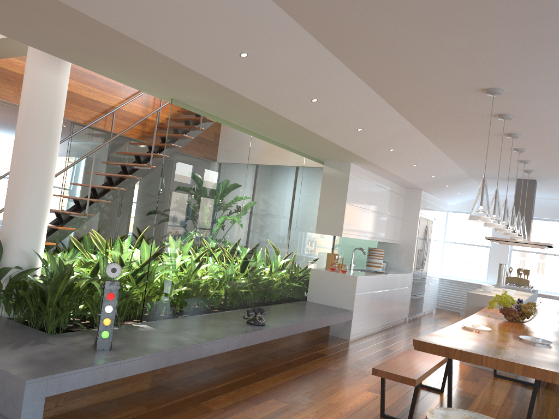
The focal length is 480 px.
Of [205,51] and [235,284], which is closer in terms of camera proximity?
[205,51]

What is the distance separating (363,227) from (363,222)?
0.23ft

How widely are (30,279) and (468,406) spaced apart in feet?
12.2

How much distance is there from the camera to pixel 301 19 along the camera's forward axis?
2.84 m

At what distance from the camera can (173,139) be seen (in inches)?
162

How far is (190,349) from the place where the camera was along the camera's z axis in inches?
138

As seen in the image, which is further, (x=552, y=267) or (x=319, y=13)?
(x=552, y=267)

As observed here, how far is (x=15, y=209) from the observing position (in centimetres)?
377

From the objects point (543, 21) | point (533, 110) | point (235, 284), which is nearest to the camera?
point (543, 21)

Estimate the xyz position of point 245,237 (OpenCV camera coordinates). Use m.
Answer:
(-0.36, 0.30, 5.17)

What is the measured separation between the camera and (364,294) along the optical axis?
21.1 feet

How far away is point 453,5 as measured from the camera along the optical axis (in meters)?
2.45

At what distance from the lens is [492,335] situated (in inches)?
141

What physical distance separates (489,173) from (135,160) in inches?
208

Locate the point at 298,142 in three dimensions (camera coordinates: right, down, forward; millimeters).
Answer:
(209, -748, 5370)

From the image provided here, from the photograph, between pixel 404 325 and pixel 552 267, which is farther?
pixel 552 267

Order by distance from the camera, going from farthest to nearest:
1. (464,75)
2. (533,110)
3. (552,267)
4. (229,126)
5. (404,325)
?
1. (552,267)
2. (404,325)
3. (229,126)
4. (533,110)
5. (464,75)

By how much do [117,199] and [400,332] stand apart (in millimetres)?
4481

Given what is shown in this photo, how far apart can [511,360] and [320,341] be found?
3.22m

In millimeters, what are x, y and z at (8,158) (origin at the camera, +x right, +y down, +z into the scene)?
(-5104, -961, 9116)

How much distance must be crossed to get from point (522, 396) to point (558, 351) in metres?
1.58

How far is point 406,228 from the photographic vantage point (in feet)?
27.6

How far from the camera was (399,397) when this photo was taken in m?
4.11
